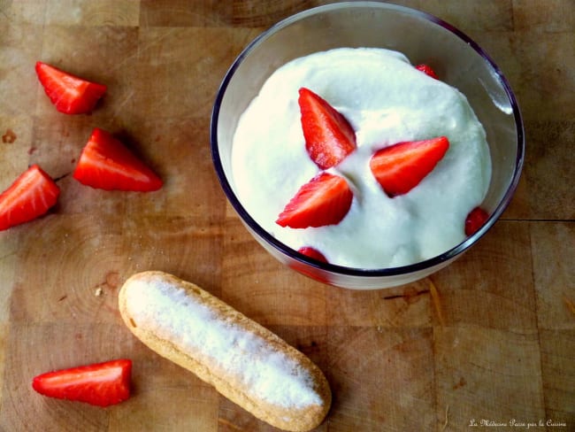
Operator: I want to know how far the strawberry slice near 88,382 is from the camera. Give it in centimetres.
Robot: 37 centimetres
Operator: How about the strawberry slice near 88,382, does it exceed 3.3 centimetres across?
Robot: No
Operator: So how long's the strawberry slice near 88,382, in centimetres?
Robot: 4 centimetres
